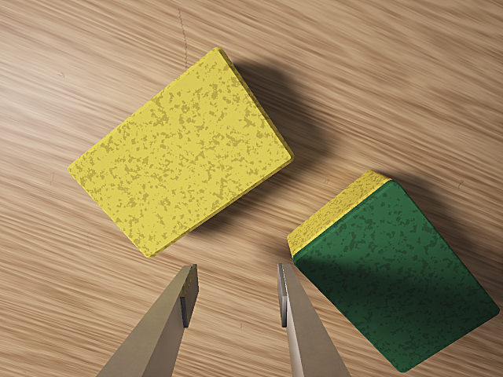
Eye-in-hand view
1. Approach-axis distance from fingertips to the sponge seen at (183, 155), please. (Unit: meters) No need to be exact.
0.01
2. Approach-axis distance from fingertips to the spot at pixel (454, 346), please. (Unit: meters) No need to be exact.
0.04
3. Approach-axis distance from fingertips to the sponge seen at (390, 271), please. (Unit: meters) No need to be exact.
0.01
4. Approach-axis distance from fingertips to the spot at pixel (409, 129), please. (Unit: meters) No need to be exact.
0.04
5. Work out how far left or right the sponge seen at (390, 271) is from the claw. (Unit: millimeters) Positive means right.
+82
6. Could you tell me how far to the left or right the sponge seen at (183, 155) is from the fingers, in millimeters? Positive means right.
-25
